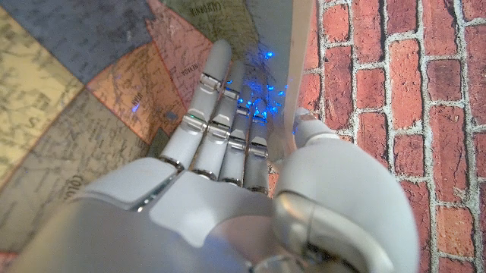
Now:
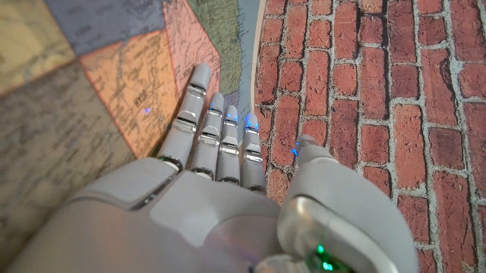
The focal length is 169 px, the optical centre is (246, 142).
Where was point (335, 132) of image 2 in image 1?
[329, 83]
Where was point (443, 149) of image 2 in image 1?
[441, 82]
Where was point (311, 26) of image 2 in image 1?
out of view
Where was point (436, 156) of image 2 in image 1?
[433, 91]
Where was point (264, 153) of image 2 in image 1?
hidden
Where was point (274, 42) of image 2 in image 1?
out of view
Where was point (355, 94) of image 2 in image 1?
[347, 38]
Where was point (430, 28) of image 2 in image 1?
out of view
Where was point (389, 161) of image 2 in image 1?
[385, 104]
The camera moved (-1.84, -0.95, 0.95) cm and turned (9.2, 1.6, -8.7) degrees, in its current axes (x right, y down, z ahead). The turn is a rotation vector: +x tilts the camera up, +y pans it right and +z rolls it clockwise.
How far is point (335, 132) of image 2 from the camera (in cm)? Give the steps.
Match in image 1: (329, 83)
Lens distortion: small
Corrected for the turn = (329, 83) rotated by (-9.2, -1.6, 8.7) degrees = (326, 125)
Disparity in x = 326 - 335 = -9 px, too small to triangulate
Estimated depth ≈ 41.7 cm
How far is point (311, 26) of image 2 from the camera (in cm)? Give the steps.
Match in image 1: out of view, so can't triangulate
Estimated depth ≈ 50.3 cm
